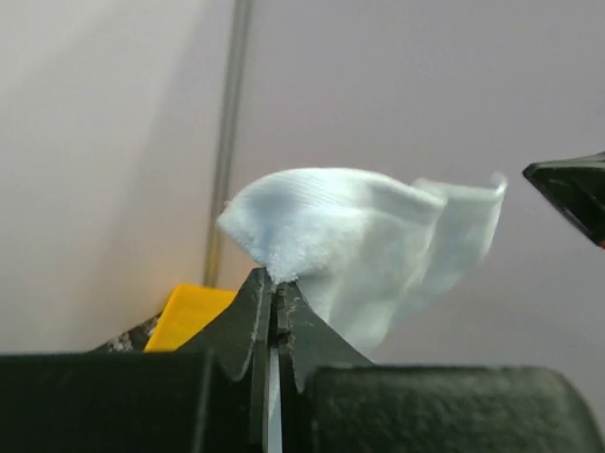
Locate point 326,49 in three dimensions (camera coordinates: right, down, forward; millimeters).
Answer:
(48, -351, 901)

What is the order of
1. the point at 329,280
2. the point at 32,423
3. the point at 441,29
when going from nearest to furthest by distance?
the point at 32,423, the point at 329,280, the point at 441,29

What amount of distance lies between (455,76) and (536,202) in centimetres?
25.9

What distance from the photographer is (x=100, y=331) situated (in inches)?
38.49

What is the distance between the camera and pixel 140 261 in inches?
39.50

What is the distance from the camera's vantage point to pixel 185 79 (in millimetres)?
918

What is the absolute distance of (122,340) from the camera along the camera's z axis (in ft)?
3.312

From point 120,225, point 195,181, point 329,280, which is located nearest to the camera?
point 329,280

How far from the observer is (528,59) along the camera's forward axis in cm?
74.3

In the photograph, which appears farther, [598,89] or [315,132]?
[315,132]

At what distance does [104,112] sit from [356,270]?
754 mm

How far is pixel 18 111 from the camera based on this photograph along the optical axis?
2.148 ft

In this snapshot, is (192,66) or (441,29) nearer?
(441,29)

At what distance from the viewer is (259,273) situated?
0.457 feet

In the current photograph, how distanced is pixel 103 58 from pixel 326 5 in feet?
1.406

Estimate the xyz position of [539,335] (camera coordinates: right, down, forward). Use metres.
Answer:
(0.434, 0.202, 0.850)

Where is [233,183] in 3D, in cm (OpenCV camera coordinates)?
(-17.0, -10.6, 111.4)

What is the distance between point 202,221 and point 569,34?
842 millimetres

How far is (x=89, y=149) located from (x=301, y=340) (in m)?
0.808

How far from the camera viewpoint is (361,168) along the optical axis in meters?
0.937

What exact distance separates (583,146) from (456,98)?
0.705ft

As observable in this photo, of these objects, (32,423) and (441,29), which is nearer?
(32,423)

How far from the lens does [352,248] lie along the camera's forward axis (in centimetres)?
15.5
